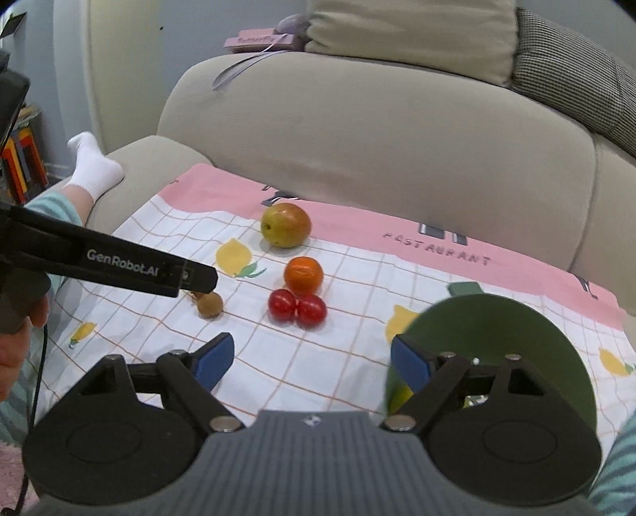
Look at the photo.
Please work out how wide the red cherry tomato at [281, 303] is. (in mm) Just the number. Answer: 29
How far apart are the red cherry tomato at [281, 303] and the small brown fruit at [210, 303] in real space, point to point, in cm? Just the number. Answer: 7.6
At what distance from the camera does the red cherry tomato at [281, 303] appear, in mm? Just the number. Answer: 301
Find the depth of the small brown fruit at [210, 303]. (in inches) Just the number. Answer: 11.8
